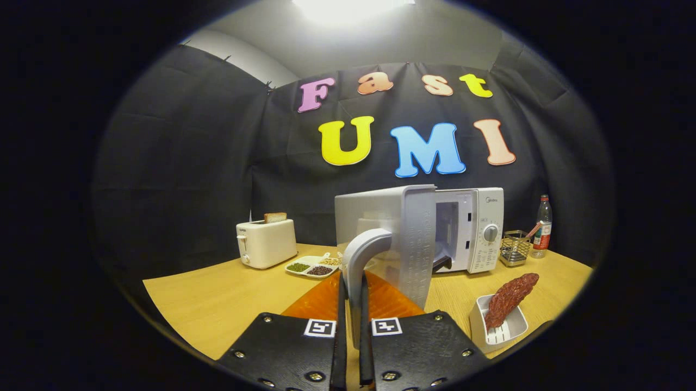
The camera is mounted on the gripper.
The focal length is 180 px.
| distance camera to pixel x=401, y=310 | 7.8 cm |
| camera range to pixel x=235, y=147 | 84.6 cm |
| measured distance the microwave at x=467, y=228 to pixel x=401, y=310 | 34.2 cm |
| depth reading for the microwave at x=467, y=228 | 33.4 cm |
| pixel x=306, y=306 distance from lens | 8.2 cm |
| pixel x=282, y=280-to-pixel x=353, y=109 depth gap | 47.5 cm |
